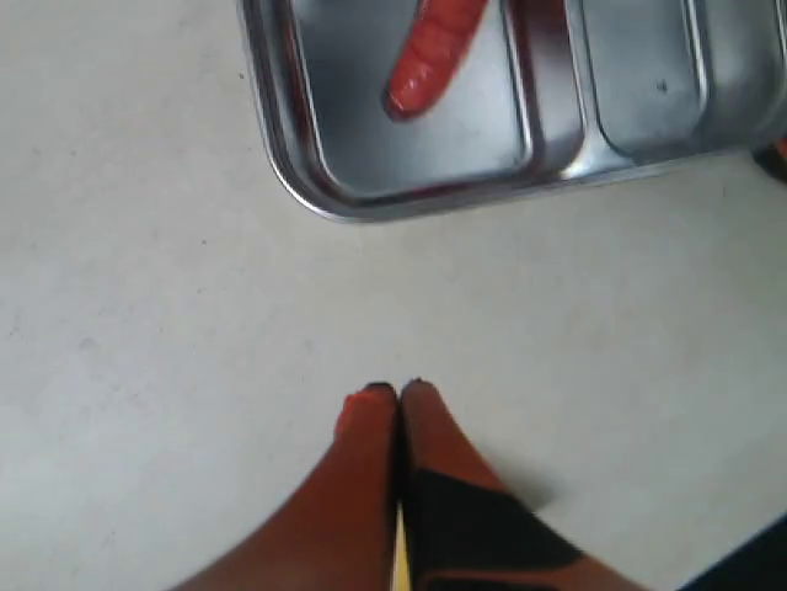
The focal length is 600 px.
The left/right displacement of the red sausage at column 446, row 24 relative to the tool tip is 2 cm to the right.
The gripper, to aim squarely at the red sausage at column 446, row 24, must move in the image up.
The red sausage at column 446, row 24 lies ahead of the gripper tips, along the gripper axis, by 18 cm.
